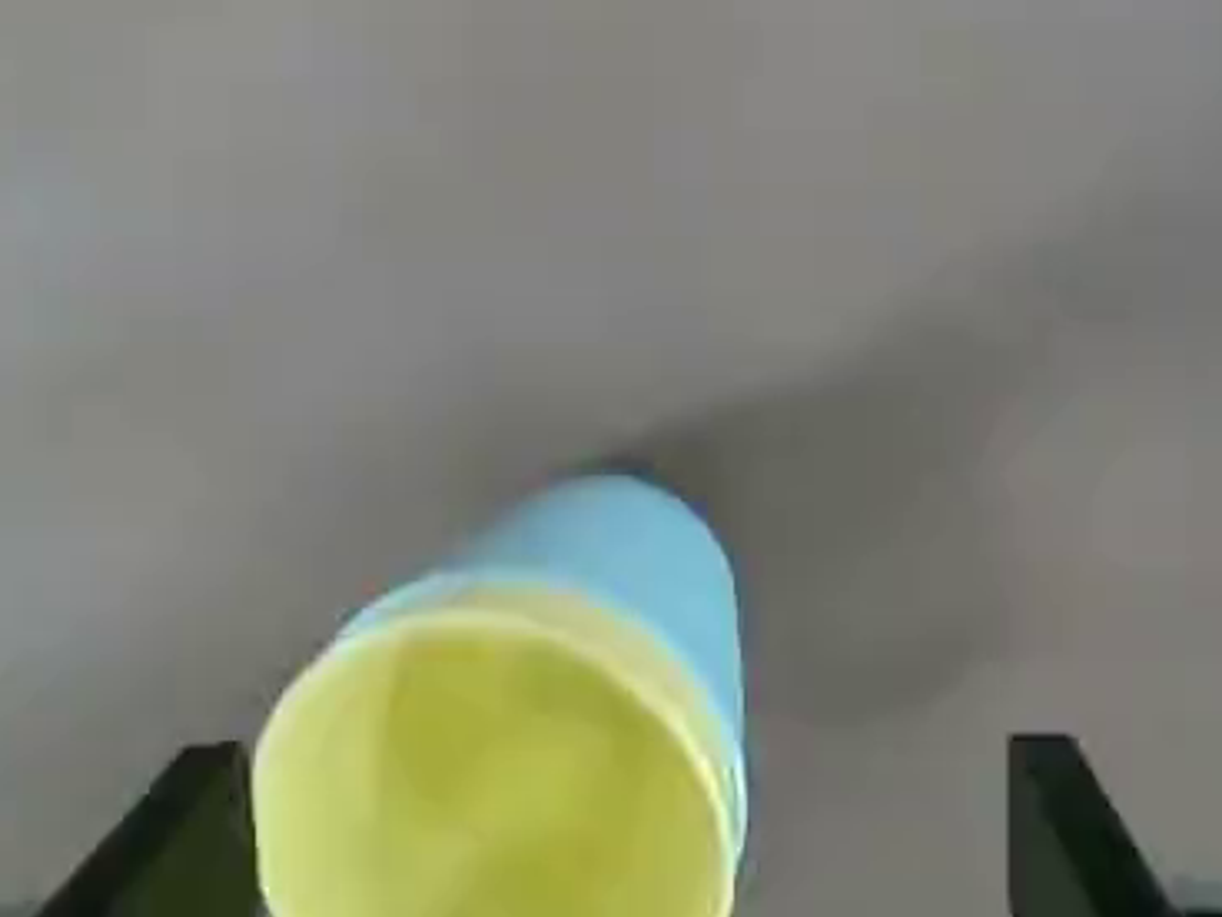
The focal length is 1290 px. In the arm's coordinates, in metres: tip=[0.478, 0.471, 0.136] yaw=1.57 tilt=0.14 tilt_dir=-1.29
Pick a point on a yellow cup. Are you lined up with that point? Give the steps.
Yellow cup: at (503, 835)
Where the gripper would land: (757, 449)
Offset right in the picture ≈ -0.034 m
Offset up in the picture ≈ -0.043 m
Picture right, in the arm's axes = (cos(yaw), sin(yaw)) = (cos(1.57), sin(1.57)) = (0.001, 1.000)
Picture up, in the arm's axes = (-sin(yaw), cos(yaw)) = (-1.000, 0.001)
Move = offset right × picture right + offset up × picture up = -0.034 × (0.001, 1.000) + (-0.043) × (-1.000, 0.001) = (0.043, -0.034) m
New position = tip + move = (0.478, 0.471) + (0.043, -0.034) = (0.521, 0.437) m
Length of the move = √(0.043² + (-0.034)²) = 0.055 m
Lined up (within 0.02 m)? 0.055 ≥ 0.02, so no
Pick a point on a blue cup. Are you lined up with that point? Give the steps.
Blue cup: at (645, 549)
Where the gripper would land: (757, 449)
Offset right in the picture ≈ -0.016 m
Offset up in the picture ≈ -0.005 m
Picture right, in the arm's axes = (cos(yaw), sin(yaw)) = (cos(1.57), sin(1.57)) = (0.001, 1.000)
Picture up, in the arm's axes = (-sin(yaw), cos(yaw)) = (-1.000, 0.001)
Move = offset right × picture right + offset up × picture up = -0.016 × (0.001, 1.000) + (-0.005) × (-1.000, 0.001) = (0.005, -0.016) m
New position = tip + move = (0.478, 0.471) + (0.005, -0.016) = (0.483, 0.455) m
Length of the move = √(0.005² + (-0.016)²) = 0.017 m
Lined up (within 0.02 m)? 0.017 < 0.02, so yes
